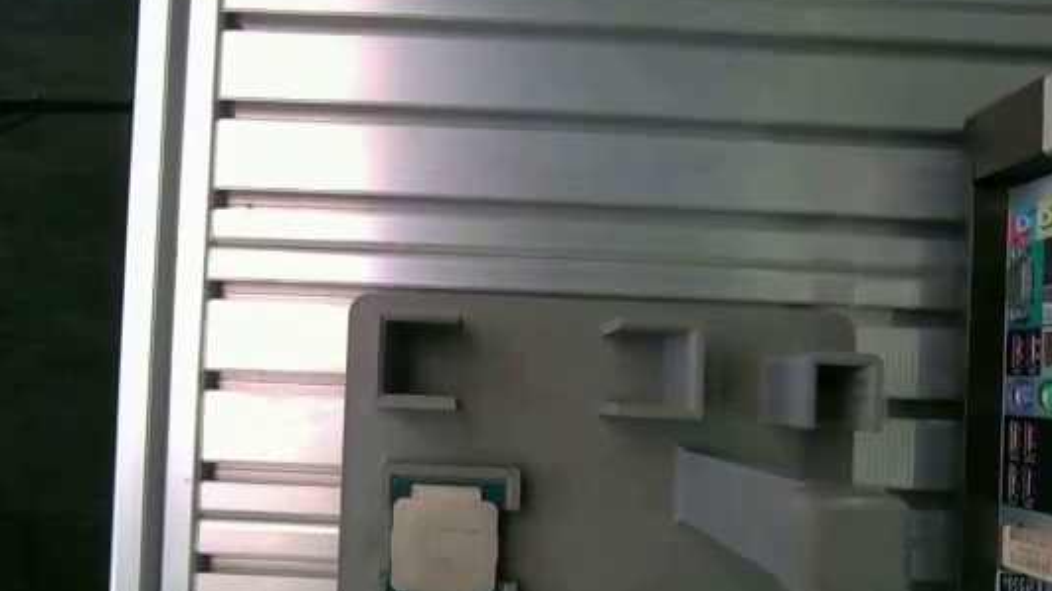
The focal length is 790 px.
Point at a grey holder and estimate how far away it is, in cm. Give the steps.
Position in the image: (827, 540)
Endpoints: (781, 583), (802, 480)
Size in the image = sqrt((802 - 781)**2 + (583 - 480)**2) = 105 px
Actual size ~ 2.7 cm
Distance from the camera = focal length * actual size / size in the image = 790 * 2.7 / 105 = 20.3 cm
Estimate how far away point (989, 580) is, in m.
0.320
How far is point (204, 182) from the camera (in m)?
0.342
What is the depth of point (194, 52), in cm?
34.3
